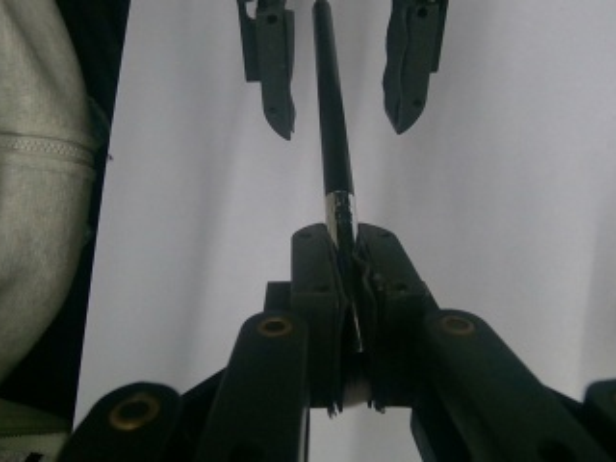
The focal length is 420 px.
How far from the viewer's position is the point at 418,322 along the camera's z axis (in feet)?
0.247

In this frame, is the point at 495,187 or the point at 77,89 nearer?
the point at 495,187

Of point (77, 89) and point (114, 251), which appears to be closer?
point (114, 251)

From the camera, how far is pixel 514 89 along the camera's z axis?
22.9 centimetres

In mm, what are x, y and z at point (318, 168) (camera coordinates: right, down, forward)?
(6, -34, 226)

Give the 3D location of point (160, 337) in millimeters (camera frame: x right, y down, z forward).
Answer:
(-80, 58, 226)

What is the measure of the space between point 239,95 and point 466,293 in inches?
6.46

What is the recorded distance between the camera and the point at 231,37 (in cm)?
22.4

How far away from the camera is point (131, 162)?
0.733 feet

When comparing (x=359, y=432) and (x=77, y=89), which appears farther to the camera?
(x=77, y=89)

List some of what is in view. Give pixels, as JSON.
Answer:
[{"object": "slim black pen", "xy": [330, 116]}]

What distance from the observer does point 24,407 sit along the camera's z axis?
0.919 ft

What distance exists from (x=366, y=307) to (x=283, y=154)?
156 millimetres

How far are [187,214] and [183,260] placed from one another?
0.025 meters

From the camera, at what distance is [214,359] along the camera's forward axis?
0.743ft

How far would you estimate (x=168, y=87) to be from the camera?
0.223 meters

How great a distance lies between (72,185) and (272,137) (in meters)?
0.137

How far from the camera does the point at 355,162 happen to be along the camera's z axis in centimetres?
22.7
